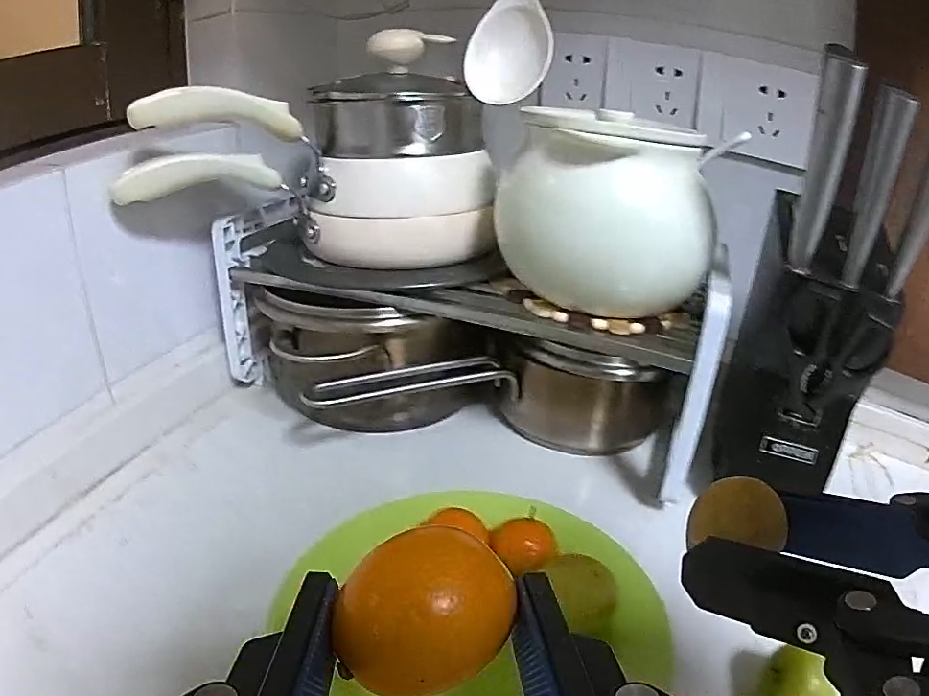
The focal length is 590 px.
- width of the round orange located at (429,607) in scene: 3.5 centimetres
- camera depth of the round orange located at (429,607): 10.2 centimetres
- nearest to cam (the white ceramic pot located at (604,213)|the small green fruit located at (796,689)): the small green fruit
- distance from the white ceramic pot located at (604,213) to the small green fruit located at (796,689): 28.4 centimetres
